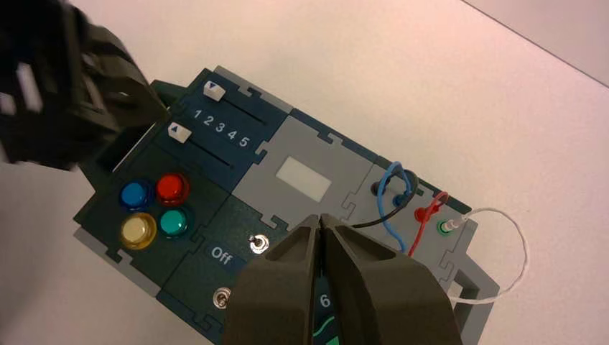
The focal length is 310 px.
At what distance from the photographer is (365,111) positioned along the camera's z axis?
41.0 cm

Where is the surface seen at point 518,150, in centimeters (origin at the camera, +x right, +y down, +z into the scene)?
(27.9, -2.6, 39.2)

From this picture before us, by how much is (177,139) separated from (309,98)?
7.48 inches

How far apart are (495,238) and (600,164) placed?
0.18m

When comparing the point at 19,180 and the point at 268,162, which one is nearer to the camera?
the point at 268,162

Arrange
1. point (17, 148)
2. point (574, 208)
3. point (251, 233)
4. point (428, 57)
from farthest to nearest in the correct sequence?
point (428, 57) > point (574, 208) > point (251, 233) > point (17, 148)

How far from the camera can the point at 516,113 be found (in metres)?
0.41

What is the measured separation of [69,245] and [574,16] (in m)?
0.74

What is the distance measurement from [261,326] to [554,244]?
0.42m

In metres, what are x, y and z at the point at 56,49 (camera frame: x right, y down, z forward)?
(-0.120, -0.059, 0.147)

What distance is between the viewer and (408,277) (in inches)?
3.02

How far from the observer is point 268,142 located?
301 millimetres

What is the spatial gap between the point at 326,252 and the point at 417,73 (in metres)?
0.38

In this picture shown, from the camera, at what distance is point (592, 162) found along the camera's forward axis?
1.267 ft

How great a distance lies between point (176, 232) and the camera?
26.4 cm

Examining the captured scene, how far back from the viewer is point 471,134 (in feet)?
1.31

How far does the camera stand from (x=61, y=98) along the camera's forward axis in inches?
5.46

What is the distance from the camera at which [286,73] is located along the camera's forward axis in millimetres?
429

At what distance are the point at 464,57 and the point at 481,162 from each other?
0.528 feet

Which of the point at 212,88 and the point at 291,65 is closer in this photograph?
the point at 212,88

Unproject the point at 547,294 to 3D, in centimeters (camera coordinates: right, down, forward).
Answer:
(27.1, 13.7, 33.6)

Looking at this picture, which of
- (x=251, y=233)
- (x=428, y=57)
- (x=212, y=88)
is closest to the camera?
(x=251, y=233)

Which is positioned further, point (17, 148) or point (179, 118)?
point (179, 118)
